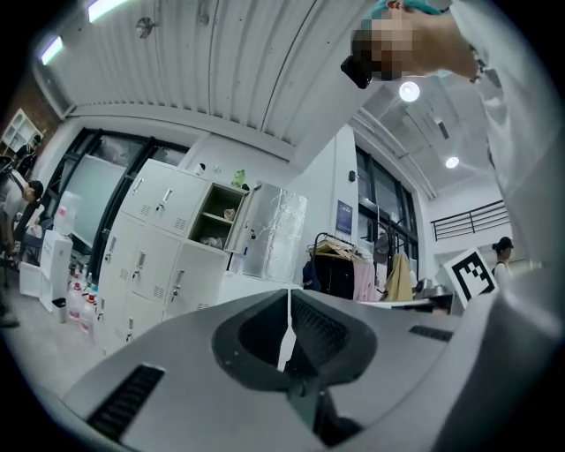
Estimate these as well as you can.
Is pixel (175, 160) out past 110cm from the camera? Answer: Yes
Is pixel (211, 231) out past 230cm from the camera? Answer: No
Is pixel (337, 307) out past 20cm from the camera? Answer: No
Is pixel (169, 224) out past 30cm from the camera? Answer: Yes
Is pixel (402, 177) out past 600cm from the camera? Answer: No
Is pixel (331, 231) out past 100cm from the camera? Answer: Yes
